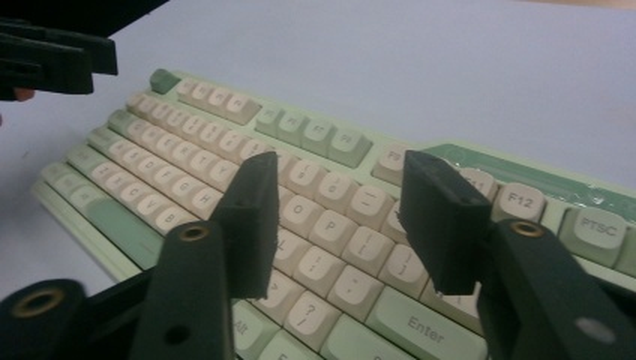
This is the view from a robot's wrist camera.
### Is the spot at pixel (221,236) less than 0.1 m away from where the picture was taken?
yes

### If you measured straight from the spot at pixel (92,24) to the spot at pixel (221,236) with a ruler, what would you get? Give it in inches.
23.9 in

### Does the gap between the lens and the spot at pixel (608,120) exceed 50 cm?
no

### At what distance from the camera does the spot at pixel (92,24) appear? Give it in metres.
0.510 m

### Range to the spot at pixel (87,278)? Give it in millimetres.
195 mm

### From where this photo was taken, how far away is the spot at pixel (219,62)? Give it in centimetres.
33.8 cm

